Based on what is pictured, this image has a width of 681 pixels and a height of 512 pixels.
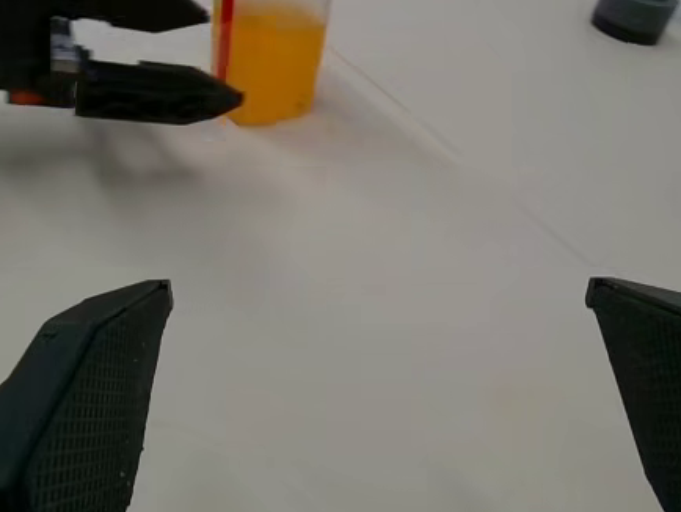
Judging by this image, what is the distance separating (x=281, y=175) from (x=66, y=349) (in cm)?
24.7

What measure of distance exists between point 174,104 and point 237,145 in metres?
0.05

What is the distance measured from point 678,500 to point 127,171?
26.3 cm

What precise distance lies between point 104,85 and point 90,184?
49mm

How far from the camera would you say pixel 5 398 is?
64 mm

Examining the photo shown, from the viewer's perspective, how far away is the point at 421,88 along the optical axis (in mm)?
396

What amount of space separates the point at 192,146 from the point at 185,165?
0.02 m

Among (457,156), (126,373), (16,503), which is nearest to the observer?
(16,503)

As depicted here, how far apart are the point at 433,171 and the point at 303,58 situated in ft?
0.30

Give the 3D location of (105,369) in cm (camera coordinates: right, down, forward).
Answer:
(-2.8, 1.4, 7.4)

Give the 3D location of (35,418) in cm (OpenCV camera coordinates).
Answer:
(-3.0, 1.6, 6.1)

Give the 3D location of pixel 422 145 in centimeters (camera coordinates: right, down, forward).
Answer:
(4.6, -6.2, 35.2)

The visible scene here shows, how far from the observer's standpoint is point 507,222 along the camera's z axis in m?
0.31

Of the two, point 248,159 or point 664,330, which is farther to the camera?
point 248,159

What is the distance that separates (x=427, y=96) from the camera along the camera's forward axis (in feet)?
1.28

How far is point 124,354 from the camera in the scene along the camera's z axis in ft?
0.26

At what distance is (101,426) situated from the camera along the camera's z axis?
72mm

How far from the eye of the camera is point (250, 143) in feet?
1.07

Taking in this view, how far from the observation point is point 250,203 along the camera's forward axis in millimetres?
291

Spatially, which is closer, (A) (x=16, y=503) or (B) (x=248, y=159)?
(A) (x=16, y=503)

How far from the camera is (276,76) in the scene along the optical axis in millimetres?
326

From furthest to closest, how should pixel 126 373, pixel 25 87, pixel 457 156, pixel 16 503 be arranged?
pixel 457 156
pixel 25 87
pixel 126 373
pixel 16 503

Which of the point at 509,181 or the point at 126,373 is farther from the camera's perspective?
the point at 509,181
